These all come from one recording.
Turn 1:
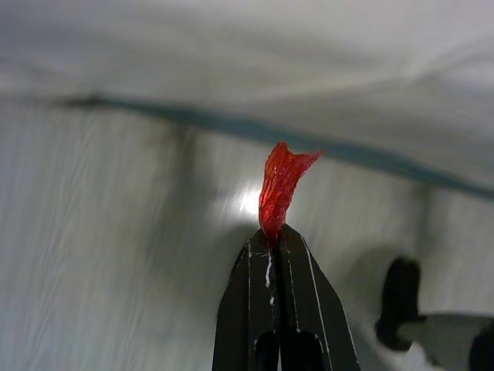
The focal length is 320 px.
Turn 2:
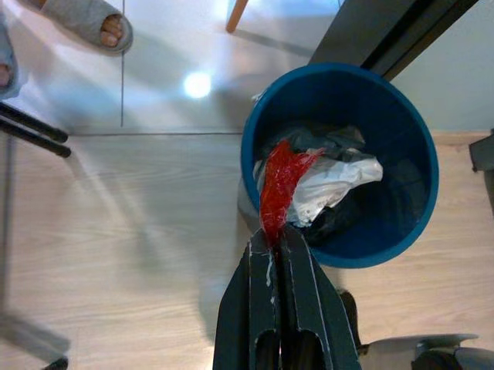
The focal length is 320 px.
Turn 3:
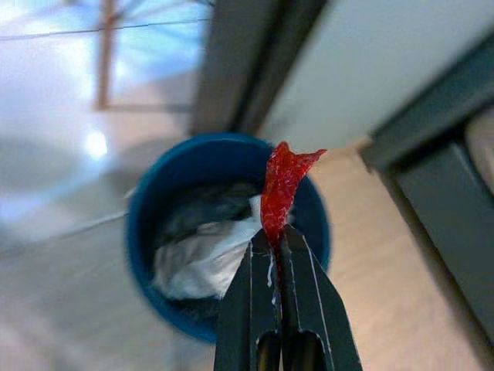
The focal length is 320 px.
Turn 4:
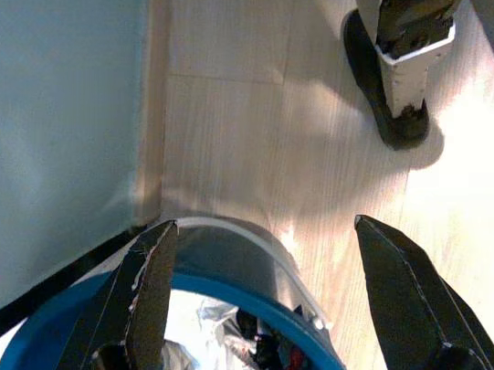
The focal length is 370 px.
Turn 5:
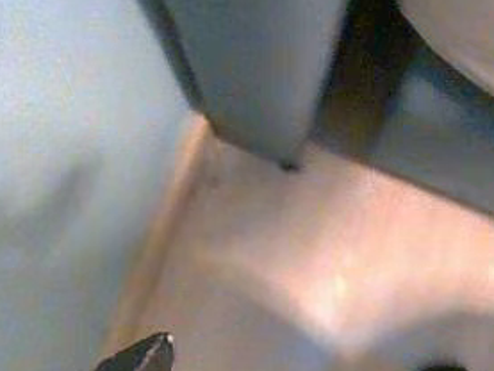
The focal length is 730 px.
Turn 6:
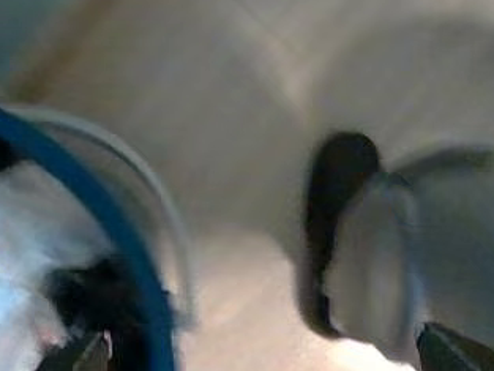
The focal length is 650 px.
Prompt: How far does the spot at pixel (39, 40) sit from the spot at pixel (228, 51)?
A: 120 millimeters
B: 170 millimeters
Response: B

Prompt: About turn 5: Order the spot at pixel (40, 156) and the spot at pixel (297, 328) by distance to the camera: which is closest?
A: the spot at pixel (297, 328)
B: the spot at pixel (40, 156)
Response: B

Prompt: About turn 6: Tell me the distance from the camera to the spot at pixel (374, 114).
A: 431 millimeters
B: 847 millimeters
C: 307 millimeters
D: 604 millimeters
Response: D

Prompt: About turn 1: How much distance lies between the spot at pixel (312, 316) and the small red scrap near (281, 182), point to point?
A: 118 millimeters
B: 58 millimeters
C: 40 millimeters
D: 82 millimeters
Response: C

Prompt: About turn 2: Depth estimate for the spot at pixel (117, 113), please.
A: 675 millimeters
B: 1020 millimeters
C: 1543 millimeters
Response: A

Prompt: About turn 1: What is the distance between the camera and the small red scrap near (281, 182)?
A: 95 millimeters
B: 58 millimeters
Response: A

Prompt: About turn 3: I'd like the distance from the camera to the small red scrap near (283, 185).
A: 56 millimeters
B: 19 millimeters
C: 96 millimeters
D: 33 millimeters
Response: C

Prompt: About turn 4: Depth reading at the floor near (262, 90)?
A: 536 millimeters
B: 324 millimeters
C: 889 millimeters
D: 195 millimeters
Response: A

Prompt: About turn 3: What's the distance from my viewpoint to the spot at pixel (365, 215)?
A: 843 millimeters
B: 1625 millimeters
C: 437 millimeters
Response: A

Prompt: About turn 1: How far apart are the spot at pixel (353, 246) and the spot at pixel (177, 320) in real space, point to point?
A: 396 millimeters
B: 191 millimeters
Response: A

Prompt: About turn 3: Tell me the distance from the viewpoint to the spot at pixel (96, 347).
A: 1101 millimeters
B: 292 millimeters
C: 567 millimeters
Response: C

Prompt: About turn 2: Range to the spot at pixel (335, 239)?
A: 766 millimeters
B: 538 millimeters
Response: B

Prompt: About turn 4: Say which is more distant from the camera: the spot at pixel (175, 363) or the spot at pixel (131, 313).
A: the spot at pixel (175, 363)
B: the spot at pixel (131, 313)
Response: A

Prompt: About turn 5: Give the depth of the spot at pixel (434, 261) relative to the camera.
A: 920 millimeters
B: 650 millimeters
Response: B

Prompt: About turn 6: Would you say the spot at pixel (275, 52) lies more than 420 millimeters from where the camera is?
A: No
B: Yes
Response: B

